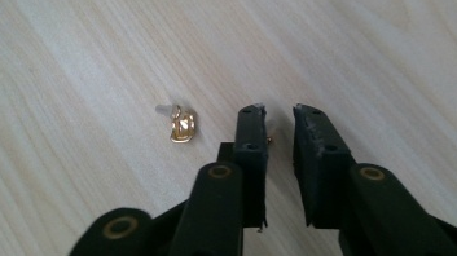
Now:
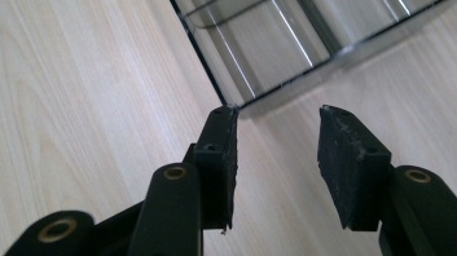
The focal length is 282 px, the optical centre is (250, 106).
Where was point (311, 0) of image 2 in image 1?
out of view
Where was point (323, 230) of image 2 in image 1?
[295, 44]
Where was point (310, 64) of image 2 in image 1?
out of view
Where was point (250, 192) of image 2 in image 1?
[200, 14]
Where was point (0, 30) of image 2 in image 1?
out of view
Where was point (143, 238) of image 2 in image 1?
on the gripper
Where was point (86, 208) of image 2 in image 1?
out of view
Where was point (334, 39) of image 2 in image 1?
out of view
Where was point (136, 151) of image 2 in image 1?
out of view
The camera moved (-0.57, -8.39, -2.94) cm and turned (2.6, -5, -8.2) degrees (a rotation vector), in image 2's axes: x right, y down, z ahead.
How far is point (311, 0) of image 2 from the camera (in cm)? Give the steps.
In image 1: out of view, so can't triangulate
Depth ≈ 16.8 cm
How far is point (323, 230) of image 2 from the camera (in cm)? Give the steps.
In image 1: (295, 44)
Lens distortion: small
Without the rotation = (295, 44) rotated by (-2.6, 5, 8.2) degrees = (328, 65)
Shift in y = 65 − 230 = -165 px
Pixels from centre = 65 − 106 = -41 px
Depth = (focal length × move down − pixels from centre × move ahead) / shift = (282 × (-8.39) − (-41) × (-2.94)) / (-165) = (-2365.98 − 120.54) / (-165) = -2486.52 / (-165) = 15.1 cm
